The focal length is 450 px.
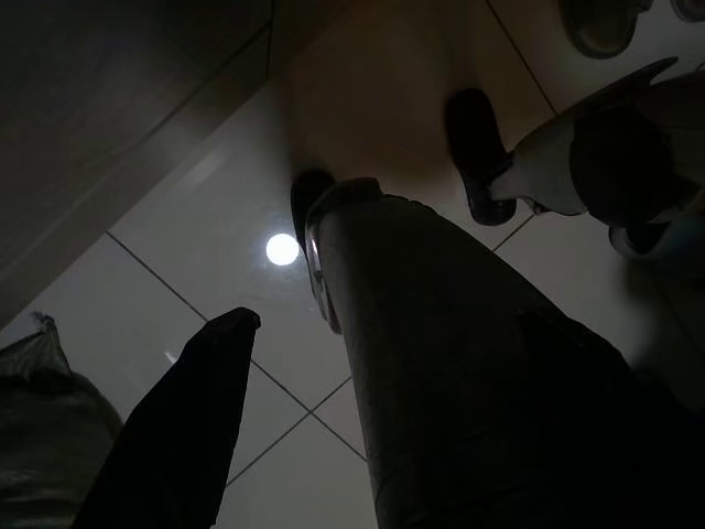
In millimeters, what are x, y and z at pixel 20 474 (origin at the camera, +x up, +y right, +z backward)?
(-248, -392, -517)

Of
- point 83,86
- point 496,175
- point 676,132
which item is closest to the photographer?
point 83,86

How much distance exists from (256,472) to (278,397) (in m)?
0.128

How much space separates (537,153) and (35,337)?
2.096ft

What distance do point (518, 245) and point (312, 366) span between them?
352 millimetres

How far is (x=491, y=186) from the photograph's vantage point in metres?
0.561

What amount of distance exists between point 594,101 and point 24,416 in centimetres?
69.8

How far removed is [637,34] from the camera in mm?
605

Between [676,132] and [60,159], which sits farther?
[676,132]

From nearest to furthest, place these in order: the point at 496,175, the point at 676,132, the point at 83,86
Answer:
the point at 83,86
the point at 676,132
the point at 496,175

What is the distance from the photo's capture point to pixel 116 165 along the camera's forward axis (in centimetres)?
29.6

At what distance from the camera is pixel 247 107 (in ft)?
1.791

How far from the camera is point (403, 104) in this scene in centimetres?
58.0

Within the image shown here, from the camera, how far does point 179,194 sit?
1.849ft

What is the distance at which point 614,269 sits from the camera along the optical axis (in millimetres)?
704

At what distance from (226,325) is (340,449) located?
667 mm

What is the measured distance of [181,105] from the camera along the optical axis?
11.12 inches

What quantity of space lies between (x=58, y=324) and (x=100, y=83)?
20.41 inches

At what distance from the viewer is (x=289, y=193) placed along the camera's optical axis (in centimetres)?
58.9

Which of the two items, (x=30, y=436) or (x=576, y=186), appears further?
(x=30, y=436)

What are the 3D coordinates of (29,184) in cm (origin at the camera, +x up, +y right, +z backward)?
(3.6, -15.3, -20.7)

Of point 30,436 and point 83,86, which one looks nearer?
point 83,86

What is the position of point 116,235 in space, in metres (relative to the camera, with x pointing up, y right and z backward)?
(0.033, -0.305, -0.564)
